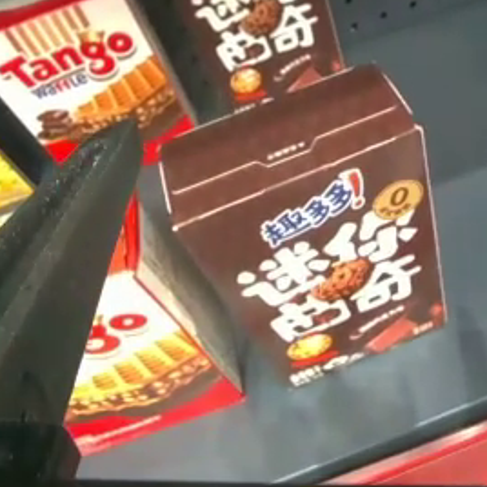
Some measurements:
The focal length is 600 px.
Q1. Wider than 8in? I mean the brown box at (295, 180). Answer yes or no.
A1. No

